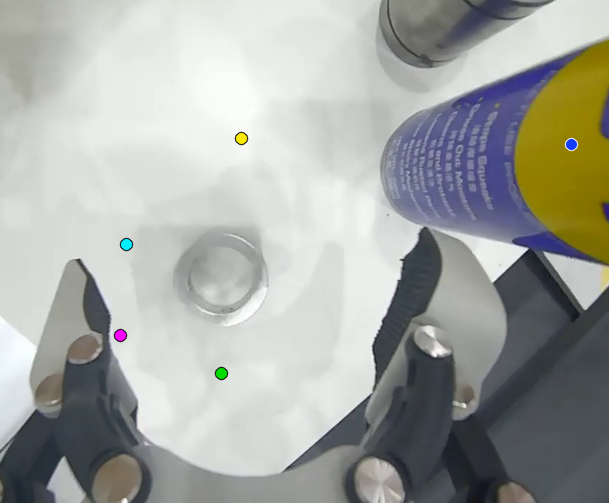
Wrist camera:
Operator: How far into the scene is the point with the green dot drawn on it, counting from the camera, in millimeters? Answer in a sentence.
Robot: The estimated depth of the point with the green dot drawn on it from the camera is 203 mm.
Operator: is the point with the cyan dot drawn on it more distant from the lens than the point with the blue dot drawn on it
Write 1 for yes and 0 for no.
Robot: 1
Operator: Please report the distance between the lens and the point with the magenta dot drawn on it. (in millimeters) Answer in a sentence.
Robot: The distance between the lens and the point with the magenta dot drawn on it is 190 mm.
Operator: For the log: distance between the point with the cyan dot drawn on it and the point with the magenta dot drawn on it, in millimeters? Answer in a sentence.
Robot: The vector from the point with the cyan dot drawn on it to the point with the magenta dot drawn on it has a length of 54 mm.
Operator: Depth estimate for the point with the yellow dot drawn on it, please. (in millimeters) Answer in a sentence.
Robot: Relative to the camera, the point with the yellow dot drawn on it sits at a depth of 181 mm.
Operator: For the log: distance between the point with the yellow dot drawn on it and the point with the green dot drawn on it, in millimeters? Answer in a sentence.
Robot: In the real scene, the point with the yellow dot drawn on it and the point with the green dot drawn on it are separated by 136 mm, point to point.
